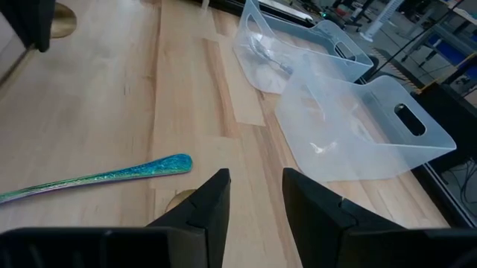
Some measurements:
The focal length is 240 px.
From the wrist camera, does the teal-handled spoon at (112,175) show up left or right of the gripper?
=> Left
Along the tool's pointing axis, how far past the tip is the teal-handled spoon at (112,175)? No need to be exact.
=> About 0.07 meters
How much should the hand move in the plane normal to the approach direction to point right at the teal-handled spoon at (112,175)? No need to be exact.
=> 0.11 meters left, 0.04 meters down
